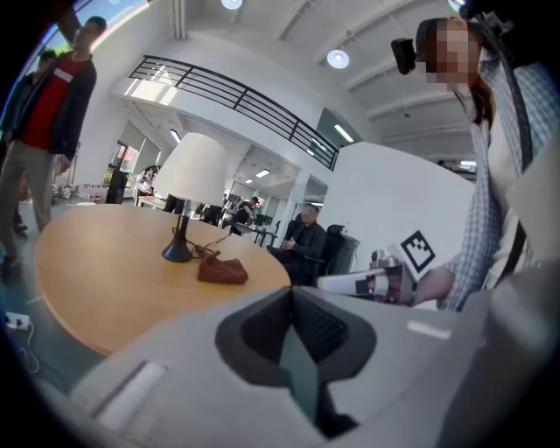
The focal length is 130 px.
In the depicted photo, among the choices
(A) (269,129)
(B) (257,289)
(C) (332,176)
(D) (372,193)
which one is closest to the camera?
(B) (257,289)

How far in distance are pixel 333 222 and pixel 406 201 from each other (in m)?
1.444

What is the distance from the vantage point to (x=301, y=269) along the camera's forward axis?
1.273m

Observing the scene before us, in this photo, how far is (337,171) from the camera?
3166mm

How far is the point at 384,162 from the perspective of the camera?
2080 millimetres

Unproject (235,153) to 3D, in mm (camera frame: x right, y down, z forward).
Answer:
(-1470, -2117, 3557)

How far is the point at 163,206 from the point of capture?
6.523 feet

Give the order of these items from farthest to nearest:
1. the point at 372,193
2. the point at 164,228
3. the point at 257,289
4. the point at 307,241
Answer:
1. the point at 372,193
2. the point at 307,241
3. the point at 164,228
4. the point at 257,289

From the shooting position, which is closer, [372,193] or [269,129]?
[372,193]

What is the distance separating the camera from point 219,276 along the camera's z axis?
0.315 metres

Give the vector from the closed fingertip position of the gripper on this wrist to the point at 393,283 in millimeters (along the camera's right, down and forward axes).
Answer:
(146, 33, 35)

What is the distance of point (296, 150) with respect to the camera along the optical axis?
281.2 centimetres

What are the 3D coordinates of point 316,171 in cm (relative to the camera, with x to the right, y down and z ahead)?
(80.6, -130.7, 314.4)

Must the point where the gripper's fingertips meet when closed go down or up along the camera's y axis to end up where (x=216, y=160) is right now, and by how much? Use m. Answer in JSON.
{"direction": "up", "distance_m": 0.218}

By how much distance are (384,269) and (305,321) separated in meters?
0.152

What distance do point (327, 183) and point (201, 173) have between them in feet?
11.429

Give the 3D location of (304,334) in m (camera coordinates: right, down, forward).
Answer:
(0.015, 0.086, 0.083)

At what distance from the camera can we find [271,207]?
17.938ft

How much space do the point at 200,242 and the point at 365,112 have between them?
5.606 meters

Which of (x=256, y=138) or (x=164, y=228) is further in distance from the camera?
(x=256, y=138)

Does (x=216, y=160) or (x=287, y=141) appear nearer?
(x=216, y=160)

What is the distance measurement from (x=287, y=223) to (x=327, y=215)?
957 millimetres

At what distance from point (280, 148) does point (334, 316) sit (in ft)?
10.230

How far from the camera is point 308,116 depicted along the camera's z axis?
2891 millimetres

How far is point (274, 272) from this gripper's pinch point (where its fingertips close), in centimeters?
43.8

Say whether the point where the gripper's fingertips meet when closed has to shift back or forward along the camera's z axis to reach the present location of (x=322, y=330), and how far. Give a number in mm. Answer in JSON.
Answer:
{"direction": "back", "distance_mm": 43}

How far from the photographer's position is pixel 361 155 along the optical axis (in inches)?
102.75
